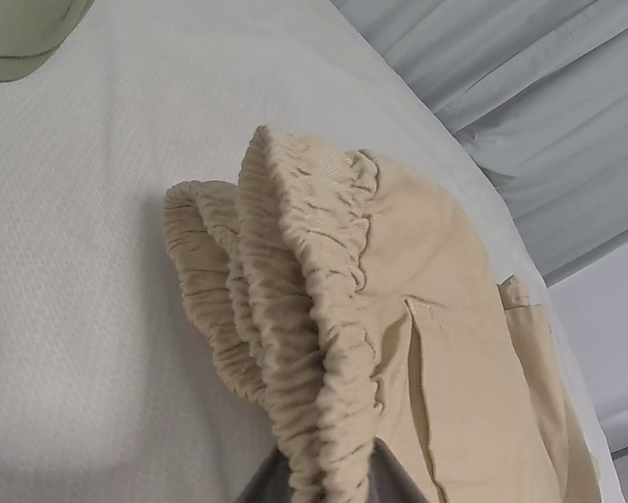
The distance from the camera to point (139, 237) is 10.7 centimeters.
A straight line from point (452, 54) to point (575, 39) would be 44.1 centimeters long.
The camera is separated from point (74, 448) by 6.5 centimeters.
